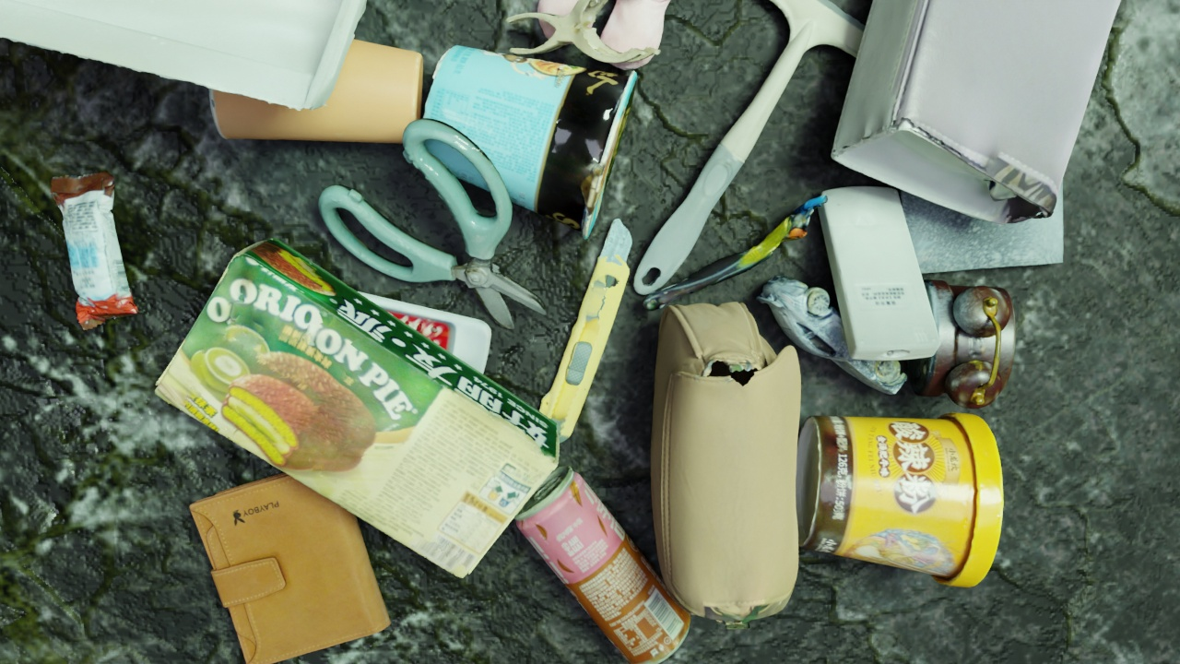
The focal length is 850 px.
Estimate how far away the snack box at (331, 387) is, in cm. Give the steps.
Edge pixels: (204, 305), (525, 504)
True size ≈ 25.2 cm
Apparent size = √((525 − 204)² + (504 − 305)²) = 378 px
Depth = focal length × true size ÷ apparent size = 850 × 25.2 ÷ 378 = 56.7 cm
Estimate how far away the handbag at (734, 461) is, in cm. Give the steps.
Edge pixels: (728, 303), (724, 622)
True size ≈ 21.0 cm
Apparent size = √((728 − 724)² + (622 − 303)²) = 319 px
Depth = focal length × true size ÷ apparent size = 850 × 21.0 ÷ 319 = 56.0 cm
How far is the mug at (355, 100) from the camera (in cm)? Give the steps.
Edge pixels: (209, 92), (421, 98)
True size ≈ 13.8 cm
Apparent size = √((421 − 209)² + (98 − 92)²) = 212 px
Depth = focal length × true size ÷ apparent size = 850 × 13.8 ÷ 212 = 55.3 cm
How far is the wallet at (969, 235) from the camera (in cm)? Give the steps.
Edge pixels: (909, 230), (1063, 230)
True size ≈ 11.2 cm
Apparent size = 1063 − 909 = 154 px
Depth = focal length × true size ÷ apparent size = 850 × 11.2 ÷ 154 = 61.8 cm
